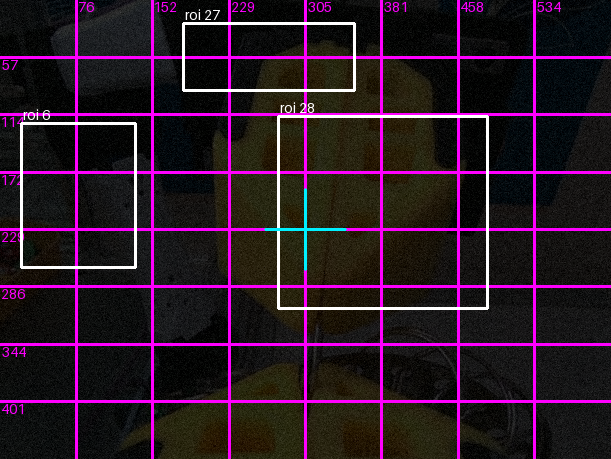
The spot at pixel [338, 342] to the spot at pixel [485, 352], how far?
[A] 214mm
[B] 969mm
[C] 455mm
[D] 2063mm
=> A
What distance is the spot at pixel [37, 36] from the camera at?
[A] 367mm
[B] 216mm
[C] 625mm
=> A
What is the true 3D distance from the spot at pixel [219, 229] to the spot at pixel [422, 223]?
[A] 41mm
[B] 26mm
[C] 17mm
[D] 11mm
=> A
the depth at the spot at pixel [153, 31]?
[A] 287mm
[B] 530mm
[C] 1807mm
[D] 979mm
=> A
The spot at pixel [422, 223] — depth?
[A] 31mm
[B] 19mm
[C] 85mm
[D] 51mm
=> C
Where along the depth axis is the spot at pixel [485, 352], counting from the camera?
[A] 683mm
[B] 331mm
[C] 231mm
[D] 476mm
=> A
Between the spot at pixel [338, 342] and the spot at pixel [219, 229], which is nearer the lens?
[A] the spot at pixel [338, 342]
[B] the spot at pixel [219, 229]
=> B
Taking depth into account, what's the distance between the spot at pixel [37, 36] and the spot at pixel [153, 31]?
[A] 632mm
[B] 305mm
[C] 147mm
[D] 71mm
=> C
